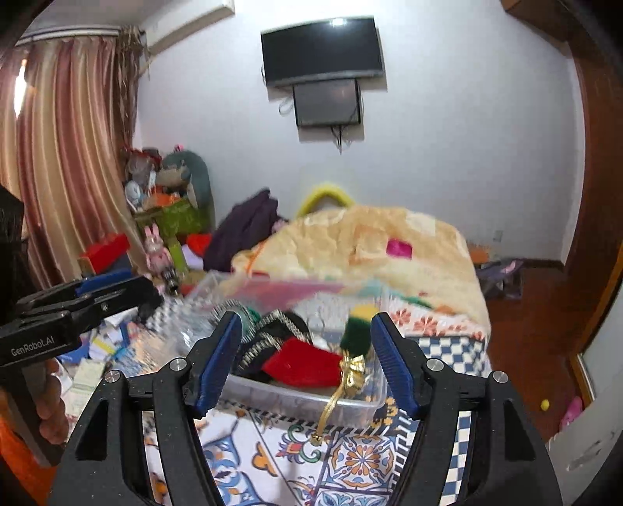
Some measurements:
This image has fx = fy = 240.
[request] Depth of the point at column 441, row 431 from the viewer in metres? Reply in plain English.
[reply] Around 0.04 meters.
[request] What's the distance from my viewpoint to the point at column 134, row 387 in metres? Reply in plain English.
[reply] About 0.06 meters from the camera.
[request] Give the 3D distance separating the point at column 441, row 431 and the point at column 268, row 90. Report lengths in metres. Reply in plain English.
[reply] About 1.72 meters, straight-line.
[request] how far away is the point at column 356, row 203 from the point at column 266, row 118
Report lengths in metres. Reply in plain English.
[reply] Around 0.83 meters.
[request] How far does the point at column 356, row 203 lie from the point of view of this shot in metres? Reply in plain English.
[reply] Around 1.55 meters.
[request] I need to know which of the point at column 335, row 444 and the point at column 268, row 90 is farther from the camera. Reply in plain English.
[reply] The more distant is the point at column 268, row 90.
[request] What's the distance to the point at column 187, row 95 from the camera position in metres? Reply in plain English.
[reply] It's roughly 1.40 meters from the lens.
